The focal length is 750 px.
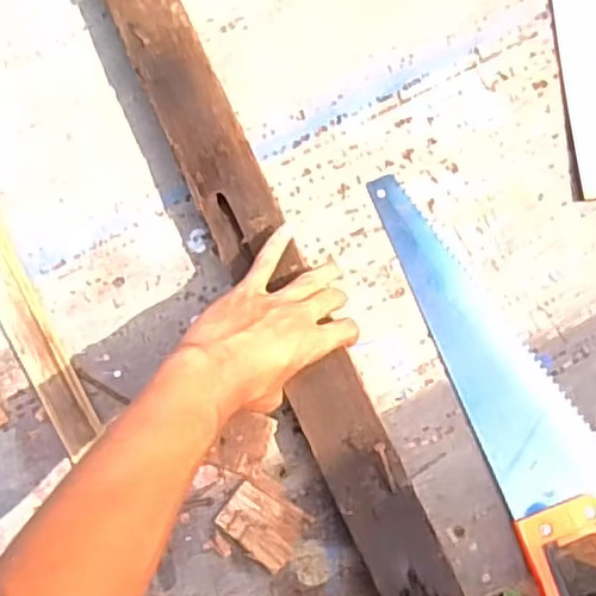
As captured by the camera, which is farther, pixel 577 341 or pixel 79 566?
pixel 577 341

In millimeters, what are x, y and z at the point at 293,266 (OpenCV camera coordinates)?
(-3, -24, 595)

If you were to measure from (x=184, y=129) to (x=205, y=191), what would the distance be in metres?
0.057

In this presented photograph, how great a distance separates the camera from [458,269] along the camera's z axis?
0.642 m

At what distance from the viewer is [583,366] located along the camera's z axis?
62.5 centimetres

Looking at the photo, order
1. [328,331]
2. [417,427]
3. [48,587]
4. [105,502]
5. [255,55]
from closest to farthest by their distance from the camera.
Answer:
1. [48,587]
2. [105,502]
3. [328,331]
4. [417,427]
5. [255,55]

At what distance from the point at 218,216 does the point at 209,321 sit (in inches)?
5.03

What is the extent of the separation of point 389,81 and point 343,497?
37.0 cm

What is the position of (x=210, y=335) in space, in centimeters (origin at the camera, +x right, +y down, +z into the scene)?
(-5.8, 2.5, 49.5)

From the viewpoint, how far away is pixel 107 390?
623 millimetres

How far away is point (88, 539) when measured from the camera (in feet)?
1.085

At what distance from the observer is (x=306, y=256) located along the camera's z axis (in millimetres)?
650

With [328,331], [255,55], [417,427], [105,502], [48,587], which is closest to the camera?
[48,587]

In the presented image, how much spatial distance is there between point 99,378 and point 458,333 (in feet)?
0.992

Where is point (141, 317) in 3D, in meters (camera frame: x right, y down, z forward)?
(-0.134, 0.018, 0.642)

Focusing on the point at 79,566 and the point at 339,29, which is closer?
the point at 79,566

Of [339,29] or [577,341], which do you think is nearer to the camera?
[577,341]

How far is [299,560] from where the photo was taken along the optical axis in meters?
0.589

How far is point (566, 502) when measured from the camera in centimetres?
58.9

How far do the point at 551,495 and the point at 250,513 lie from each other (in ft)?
0.796

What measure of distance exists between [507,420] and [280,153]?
300mm

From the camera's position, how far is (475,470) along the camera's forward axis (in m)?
0.604

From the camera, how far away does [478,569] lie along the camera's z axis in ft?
1.930
